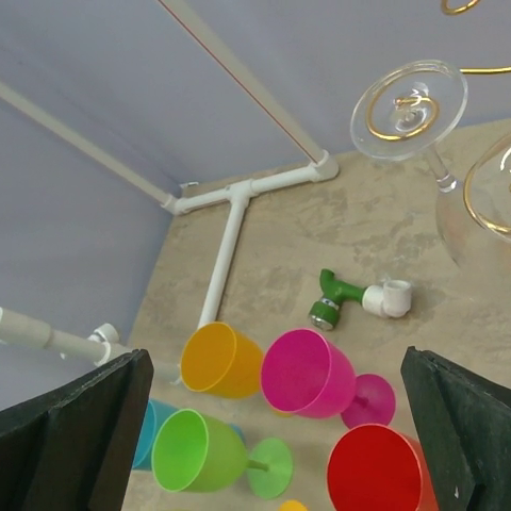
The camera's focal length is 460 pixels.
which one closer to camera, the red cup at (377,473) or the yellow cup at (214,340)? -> The red cup.
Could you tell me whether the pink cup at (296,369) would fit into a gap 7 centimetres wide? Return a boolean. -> False
